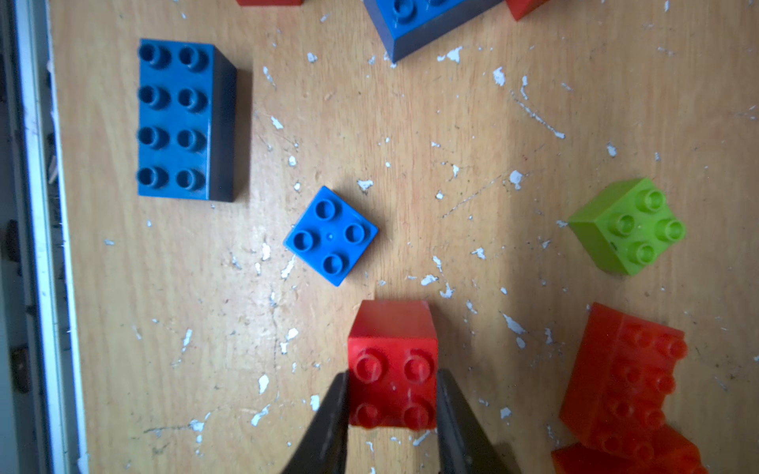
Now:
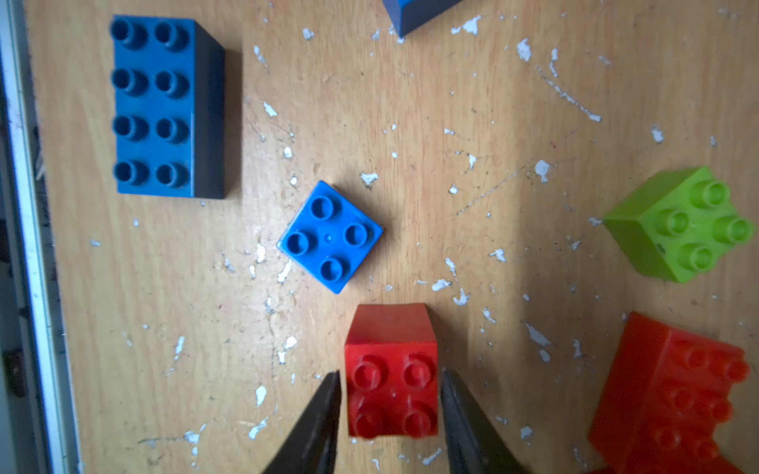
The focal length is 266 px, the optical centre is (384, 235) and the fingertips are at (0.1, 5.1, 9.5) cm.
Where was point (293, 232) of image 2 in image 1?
[298, 230]
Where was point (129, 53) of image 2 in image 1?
[154, 72]
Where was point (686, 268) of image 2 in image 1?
[634, 262]
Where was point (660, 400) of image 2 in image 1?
[615, 376]
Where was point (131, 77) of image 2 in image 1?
[156, 93]
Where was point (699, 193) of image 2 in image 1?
[642, 199]
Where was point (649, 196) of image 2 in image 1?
[604, 202]
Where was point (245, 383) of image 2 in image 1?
[249, 373]
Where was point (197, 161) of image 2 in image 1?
[212, 167]
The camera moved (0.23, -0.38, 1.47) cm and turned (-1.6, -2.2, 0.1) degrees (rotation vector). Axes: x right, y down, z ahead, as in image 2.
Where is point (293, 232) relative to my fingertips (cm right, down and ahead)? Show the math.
Match in image 1: (298, 230)
Lens distortion: small
Without the rotation = (298, 230) rotated by (1.6, 2.2, -0.1) degrees = (309, 223)
Disparity in x = 309 - 293 = 16 px
Pixels from centre = 309 - 384 = -75 px
Depth = (focal length * move right - pixels from centre * move ahead) / disparity = (266 * 0.23 - (-75) * 1.47) / 16 = (61.18 - (-110.25)) / 16 = 171.43 / 16 = 10.7 cm
Right of the camera = (x - centre x) * depth / focal length = (293 - 384) * 10.7 / 266 = -3.7 cm
Down from the camera = (y - centre y) * depth / focal length = (232 - 235) * 10.7 / 266 = -0.1 cm
From the fingertips = (right, down, depth) - fingertips = (-3.7, -0.1, 10.7) - (0.1, 5.1, 9.5) = (-3.8, -5.2, 1.2) cm
Between the fingers? no
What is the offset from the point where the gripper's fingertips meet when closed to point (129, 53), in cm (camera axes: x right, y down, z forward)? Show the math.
Match in image 1: (154, 72)
Lens distortion: small
Without the rotation = (154, 72) rotated by (1.6, 2.2, -0.1) degrees = (167, 67)
Disparity in x = 167 - 129 = 38 px
Pixels from centre = 167 - 384 = -217 px
Depth = (focal length * move right - pixels from centre * move ahead) / disparity = (266 * 0.23 - (-217) * 1.47) / 38 = (61.18 - (-318.99)) / 38 = 380.17 / 38 = 10.0 cm
Right of the camera ~ -9.6 cm
Down from the camera ~ -6.4 cm
From the fingertips = (right, down, depth) - fingertips = (-9.6, -6.4, 10.0) - (0.1, 5.1, 9.5) = (-9.7, -11.5, 0.5) cm
Between the fingers? no
